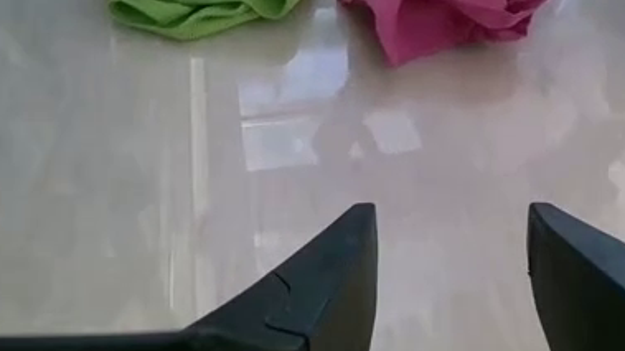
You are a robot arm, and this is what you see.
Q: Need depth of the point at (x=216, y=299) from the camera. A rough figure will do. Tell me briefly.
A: Roughly 0.26 metres from the viewpoint.
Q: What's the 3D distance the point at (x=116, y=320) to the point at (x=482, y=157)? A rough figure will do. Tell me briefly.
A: Best guess: 0.21 metres.
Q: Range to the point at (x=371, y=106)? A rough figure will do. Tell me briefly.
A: Roughly 0.34 metres from the viewpoint.
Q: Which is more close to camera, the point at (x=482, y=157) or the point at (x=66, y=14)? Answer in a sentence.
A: The point at (x=482, y=157) is the nearer one.
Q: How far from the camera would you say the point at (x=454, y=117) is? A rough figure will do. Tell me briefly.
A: 0.34 metres.
